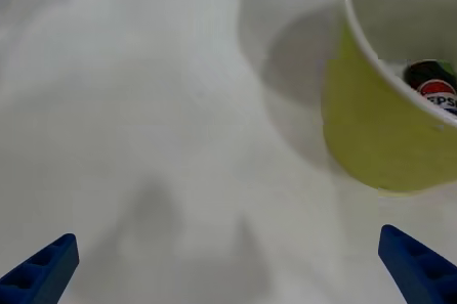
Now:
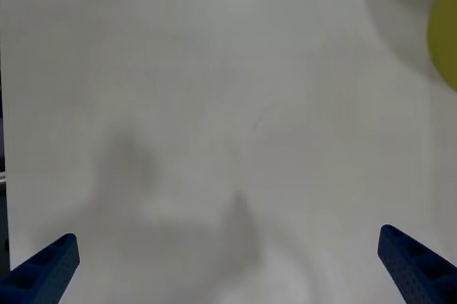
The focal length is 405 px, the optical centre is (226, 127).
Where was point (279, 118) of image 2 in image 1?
[196, 229]
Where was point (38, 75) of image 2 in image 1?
out of view
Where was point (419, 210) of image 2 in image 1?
[333, 300]
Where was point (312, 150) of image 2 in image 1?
[228, 256]
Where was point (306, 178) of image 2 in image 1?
[226, 284]
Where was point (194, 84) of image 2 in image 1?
[118, 208]
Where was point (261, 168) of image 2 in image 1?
[184, 279]
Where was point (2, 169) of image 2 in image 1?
out of view
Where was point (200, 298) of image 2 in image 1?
out of view
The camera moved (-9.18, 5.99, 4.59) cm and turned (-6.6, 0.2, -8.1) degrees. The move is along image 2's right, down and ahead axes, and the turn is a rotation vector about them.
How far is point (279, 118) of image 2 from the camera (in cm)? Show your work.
Same point in image 1: (196, 229)
Lens distortion: small
With the camera's turn undone = (196, 229) rotated by (6.6, -0.2, 8.1) degrees = (185, 176)
Disparity in x = 185 - 279 = -94 px
Pixels from centre = 185 - 226 = -41 px
Depth = (focal length * move right - pixels from centre * move ahead) / disparity = (405 * (-9.18) - (-41) * 4.59) / (-94) = (-3717.9 - (-188.19)) / (-94) = -3529.71 / (-94) = 37.6 cm
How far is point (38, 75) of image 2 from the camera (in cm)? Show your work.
Same point in image 1: out of view, so can't triangulate
Depth by eye ~ 38.3 cm
